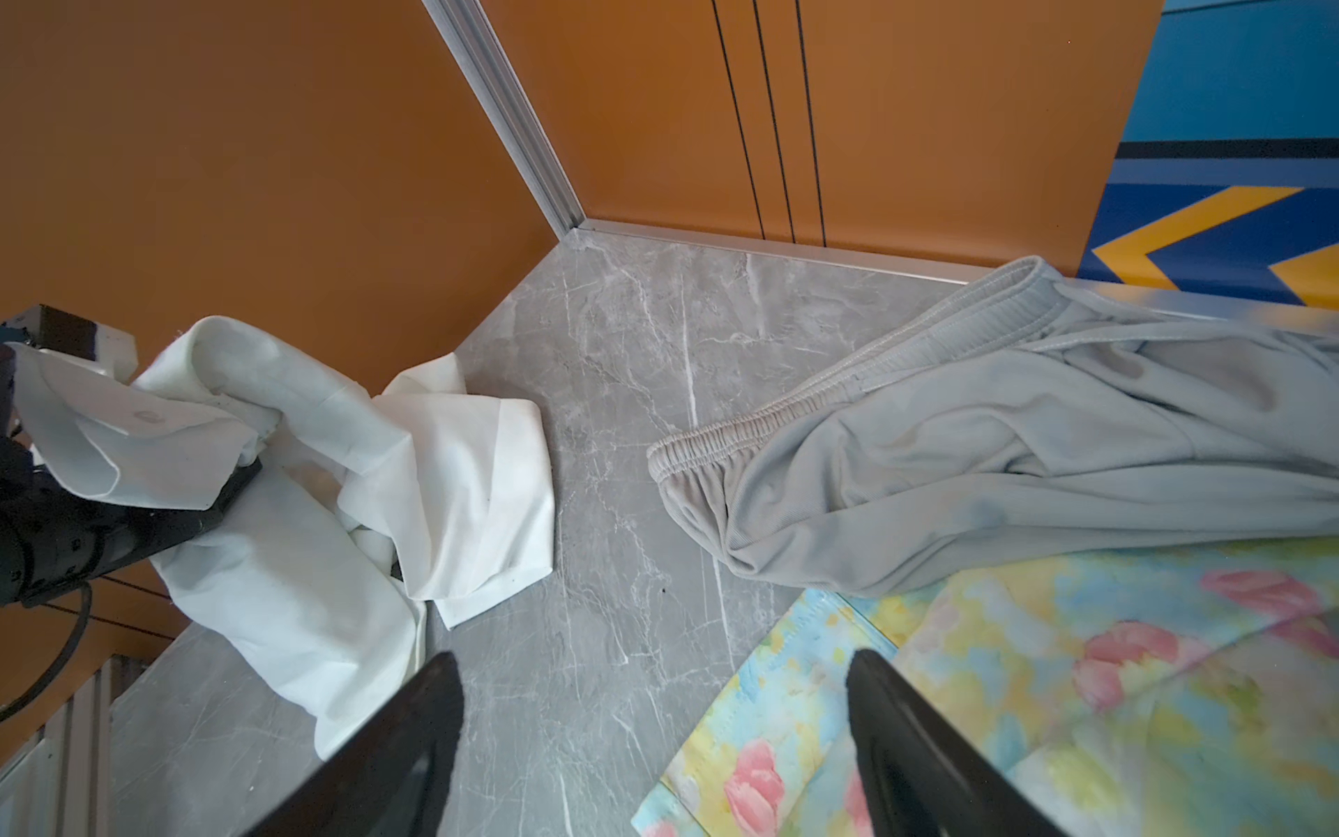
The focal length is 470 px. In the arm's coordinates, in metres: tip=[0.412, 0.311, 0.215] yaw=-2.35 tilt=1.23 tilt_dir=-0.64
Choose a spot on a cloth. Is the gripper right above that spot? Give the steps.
Cloth: at (1132, 675)
Where the gripper would land: (796, 780)
Error right in the picture ≈ 0.128 m
Error up in the picture ≈ 0.015 m
Picture right, in the arm's axes = (cos(yaw), sin(yaw)) = (cos(-2.35), sin(-2.35)) = (-0.703, -0.711)
Picture up, in the arm's axes = (-sin(yaw), cos(yaw)) = (0.711, -0.703)
Move = error right · picture right + error up · picture up = 0.128 · (-0.703, -0.711) + 0.015 · (0.711, -0.703) = (-0.079, -0.102) m
New position = tip + move = (0.412, 0.311) + (-0.079, -0.102) = (0.333, 0.209) m
Length of the move = √((-0.079)² + (-0.102)²) = 0.129 m
Lined up (within 0.02 m)? 0.129 ≥ 0.02, so no
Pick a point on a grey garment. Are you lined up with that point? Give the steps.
Grey garment: at (1053, 420)
Where the gripper would land: (796, 780)
Error right in the picture ≈ 0.165 m
Error up in the picture ≈ 0.128 m
Picture right, in the arm's axes = (cos(yaw), sin(yaw)) = (cos(-2.35), sin(-2.35)) = (-0.703, -0.711)
Picture up, in the arm's axes = (-sin(yaw), cos(yaw)) = (0.711, -0.703)
Move = error right · picture right + error up · picture up = 0.165 · (-0.703, -0.711) + 0.128 · (0.711, -0.703) = (-0.025, -0.207) m
New position = tip + move = (0.412, 0.311) + (-0.025, -0.207) = (0.387, 0.104) m
Length of the move = √((-0.025)² + (-0.207)²) = 0.209 m
Lined up (within 0.02 m)? 0.209 ≥ 0.02, so no
